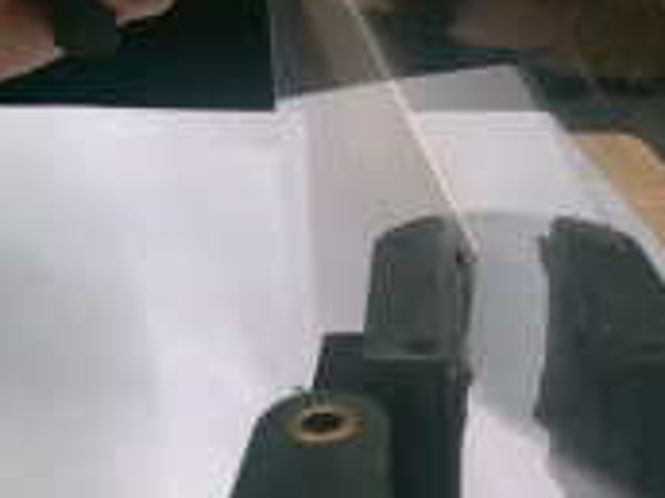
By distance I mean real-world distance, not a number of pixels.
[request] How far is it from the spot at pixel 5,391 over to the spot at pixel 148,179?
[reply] 19.3 cm
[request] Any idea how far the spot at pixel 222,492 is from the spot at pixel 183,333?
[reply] 10.5 cm
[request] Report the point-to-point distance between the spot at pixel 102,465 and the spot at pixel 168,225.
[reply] 18.2 cm
